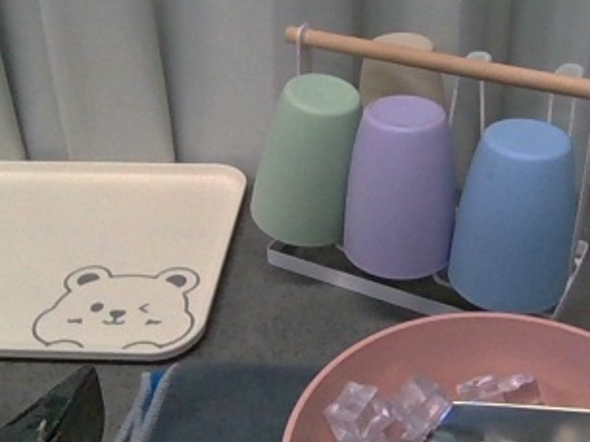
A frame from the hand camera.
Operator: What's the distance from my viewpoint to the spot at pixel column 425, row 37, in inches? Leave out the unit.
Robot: 26.3
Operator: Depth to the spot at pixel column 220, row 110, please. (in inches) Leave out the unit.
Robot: 28.4
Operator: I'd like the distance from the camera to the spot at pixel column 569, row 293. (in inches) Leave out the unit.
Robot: 22.8
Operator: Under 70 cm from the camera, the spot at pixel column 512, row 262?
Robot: yes
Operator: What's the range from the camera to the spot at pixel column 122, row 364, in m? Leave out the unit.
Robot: 0.535
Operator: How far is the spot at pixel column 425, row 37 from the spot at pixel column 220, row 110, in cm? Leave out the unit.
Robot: 20.1
